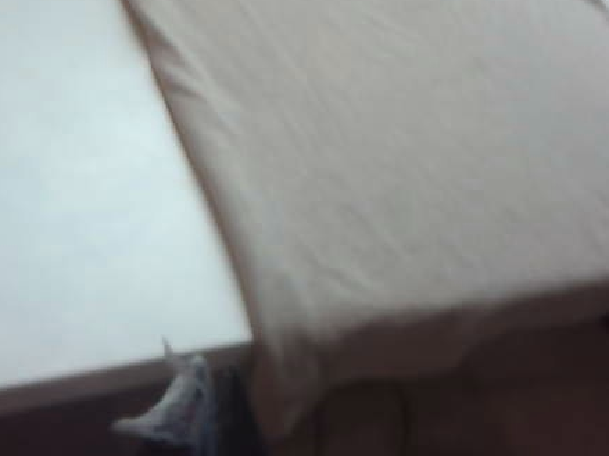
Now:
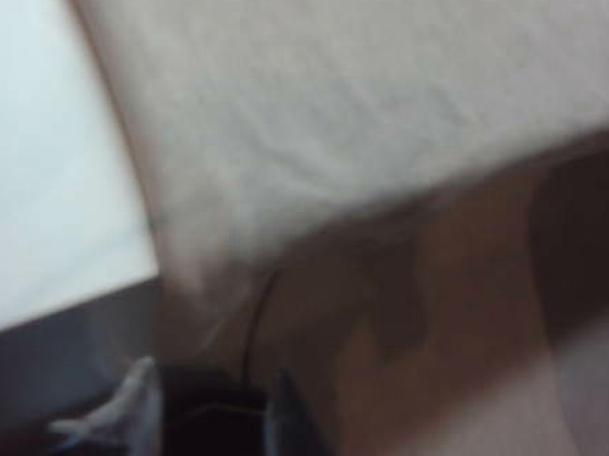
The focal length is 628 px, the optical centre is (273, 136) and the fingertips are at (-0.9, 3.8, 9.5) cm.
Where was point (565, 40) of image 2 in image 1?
[547, 218]
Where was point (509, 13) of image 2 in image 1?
[497, 197]
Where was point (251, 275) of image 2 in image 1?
[317, 354]
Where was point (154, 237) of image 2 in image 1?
[250, 314]
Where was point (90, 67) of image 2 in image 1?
[208, 207]
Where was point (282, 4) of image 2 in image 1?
[327, 183]
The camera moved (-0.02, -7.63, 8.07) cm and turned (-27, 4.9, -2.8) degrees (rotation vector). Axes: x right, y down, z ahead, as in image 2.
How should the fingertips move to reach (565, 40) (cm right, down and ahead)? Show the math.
In image 1: (547, 218)
Lens distortion: small
Without the rotation = (547, 218) rotated by (27, -4.9, 2.8) degrees = (499, -72)
Shift in y = -72 - 40 = -112 px
Pixels from centre = -72 - 136 = -208 px
Depth = (focal length · move down - pixels from centre · move ahead) / shift = (628 · (-7.63) - (-208) · 8.07) / (-112) = (-4791.64 - (-1678.56)) / (-112) = -3113.08 / (-112) = 27.8 cm
Right of the camera = (x - centre x) · depth / focal length = (565 - 273) · 27.8 / 628 = 12.9 cm
Down from the camera = (y - centre y) · depth / focal length = (40 - 136) · 27.8 / 628 = -4.2 cm
Offset = (right, down, depth) - fingertips = (12.9, -4.2, 27.8) - (-0.9, 3.8, 9.5) = (13.8, -8.0, 18.3) cm
Between the fingers? no
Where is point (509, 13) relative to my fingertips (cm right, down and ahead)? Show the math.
In image 1: (497, 197)
Lens distortion: small
Without the rotation = (497, 197) rotated by (27, -4.9, 2.8) degrees = (454, -98)
Shift in y = -98 - 13 = -111 px
Pixels from centre = -98 - 136 = -234 px
Depth = (focal length · move down - pixels from centre · move ahead) / shift = (628 · (-7.63) - (-234) · 8.07) / (-111) = (-4791.64 - (-1888.38)) / (-111) = -2903.26 / (-111) = 26.2 cm
Right of the camera = (x - centre x) · depth / focal length = (509 - 273) · 26.2 / 628 = 9.8 cm
Down from the camera = (y - centre y) · depth / focal length = (13 - 136) · 26.2 / 628 = -5.1 cm
Offset = (right, down, depth) - fingertips = (9.8, -5.1, 26.2) - (-0.9, 3.8, 9.5) = (10.7, -8.9, 16.7) cm
Between the fingers? no
